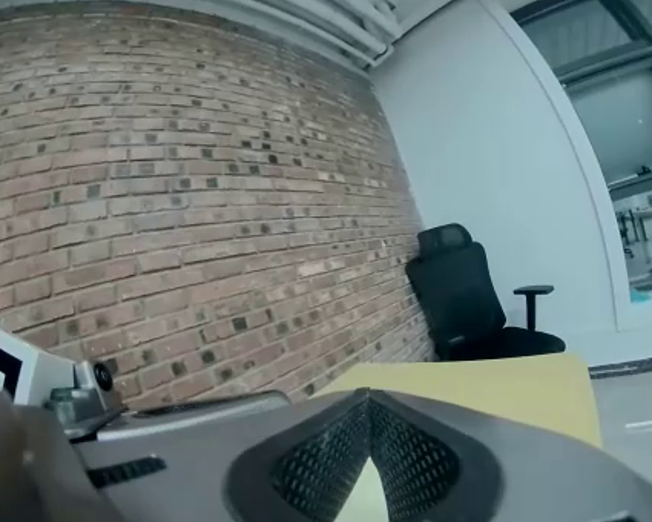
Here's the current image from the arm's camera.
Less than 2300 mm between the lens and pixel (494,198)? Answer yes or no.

Yes

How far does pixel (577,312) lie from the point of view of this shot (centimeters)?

About 83.0 cm

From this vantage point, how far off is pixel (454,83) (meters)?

About 1.207 m

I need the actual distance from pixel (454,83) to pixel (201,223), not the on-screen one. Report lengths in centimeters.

About 168.7 cm

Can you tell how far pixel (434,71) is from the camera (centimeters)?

About 129.1 cm

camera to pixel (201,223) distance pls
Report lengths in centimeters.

About 72.2 cm

